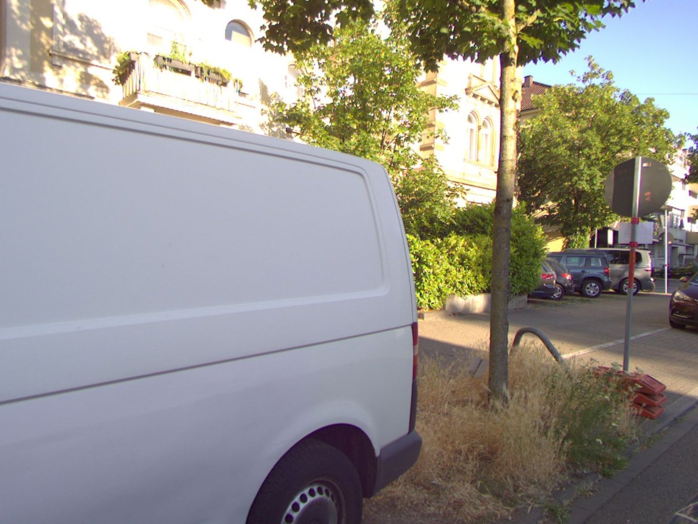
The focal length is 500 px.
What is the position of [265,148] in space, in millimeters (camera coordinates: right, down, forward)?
(-320, -416, 1894)

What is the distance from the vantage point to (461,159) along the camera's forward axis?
904 inches

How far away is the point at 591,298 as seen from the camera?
18397mm

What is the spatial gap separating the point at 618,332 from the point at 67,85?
10.9 metres

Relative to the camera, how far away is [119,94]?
1.42 metres

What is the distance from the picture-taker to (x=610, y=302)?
17215 mm

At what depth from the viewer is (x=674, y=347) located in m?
9.21

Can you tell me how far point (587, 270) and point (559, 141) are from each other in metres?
7.85

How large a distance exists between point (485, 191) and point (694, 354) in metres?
16.6

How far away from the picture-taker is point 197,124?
5.82 feet

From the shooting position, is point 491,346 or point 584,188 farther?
point 584,188

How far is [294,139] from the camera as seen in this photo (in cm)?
196

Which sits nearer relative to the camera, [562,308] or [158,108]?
[158,108]

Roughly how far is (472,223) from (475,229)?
0.64 feet

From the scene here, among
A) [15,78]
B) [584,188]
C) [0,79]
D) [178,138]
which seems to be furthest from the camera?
[584,188]

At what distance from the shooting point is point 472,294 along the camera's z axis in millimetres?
12542

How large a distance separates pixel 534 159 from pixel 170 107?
28.2 m

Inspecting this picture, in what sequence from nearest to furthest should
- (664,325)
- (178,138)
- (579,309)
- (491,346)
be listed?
(178,138), (491,346), (664,325), (579,309)

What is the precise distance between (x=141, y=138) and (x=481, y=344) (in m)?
7.56

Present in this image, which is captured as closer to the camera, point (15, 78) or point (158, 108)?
point (15, 78)

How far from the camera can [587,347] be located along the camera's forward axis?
8.67 metres

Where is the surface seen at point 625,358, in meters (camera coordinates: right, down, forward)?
(3.97, 1.35, 7.85)

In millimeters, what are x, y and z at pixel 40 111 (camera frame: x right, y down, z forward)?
(-835, -393, 1273)
